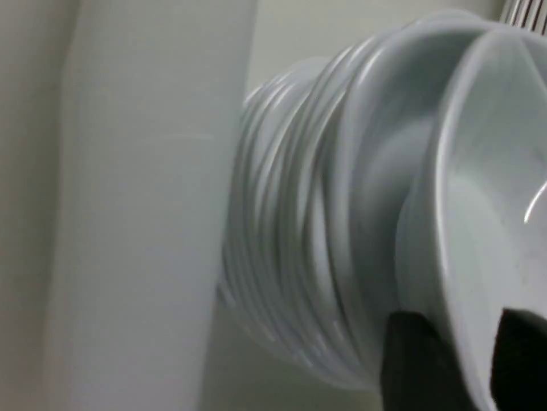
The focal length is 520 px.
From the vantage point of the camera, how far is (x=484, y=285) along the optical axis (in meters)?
0.174

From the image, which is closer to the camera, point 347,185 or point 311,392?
point 347,185

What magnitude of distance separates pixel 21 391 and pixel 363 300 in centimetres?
16.0

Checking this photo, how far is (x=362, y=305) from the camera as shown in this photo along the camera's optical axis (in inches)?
5.58

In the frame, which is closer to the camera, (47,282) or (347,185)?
(347,185)

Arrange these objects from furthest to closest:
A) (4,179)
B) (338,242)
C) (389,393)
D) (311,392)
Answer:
(311,392) → (4,179) → (338,242) → (389,393)

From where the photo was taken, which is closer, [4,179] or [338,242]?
[338,242]

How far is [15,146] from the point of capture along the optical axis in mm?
222

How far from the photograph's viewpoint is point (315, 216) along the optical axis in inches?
5.65

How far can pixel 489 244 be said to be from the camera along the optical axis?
0.583ft

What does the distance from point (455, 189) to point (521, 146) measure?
26 millimetres

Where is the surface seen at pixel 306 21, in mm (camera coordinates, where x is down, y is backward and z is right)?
(-105, -299, 19)

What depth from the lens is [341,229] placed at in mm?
141

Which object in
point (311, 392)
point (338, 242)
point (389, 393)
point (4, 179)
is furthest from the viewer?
point (311, 392)

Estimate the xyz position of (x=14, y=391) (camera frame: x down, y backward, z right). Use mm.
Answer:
(78, -216, -108)

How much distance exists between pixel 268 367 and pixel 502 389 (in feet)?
0.600

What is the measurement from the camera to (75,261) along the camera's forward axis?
225 mm

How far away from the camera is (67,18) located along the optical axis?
0.771 ft

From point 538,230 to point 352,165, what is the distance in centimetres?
8.1

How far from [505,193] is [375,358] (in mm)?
79

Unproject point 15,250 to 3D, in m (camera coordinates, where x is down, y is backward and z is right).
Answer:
(0.019, -0.219, -0.109)

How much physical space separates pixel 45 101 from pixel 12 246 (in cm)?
6.4

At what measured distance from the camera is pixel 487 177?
179 mm
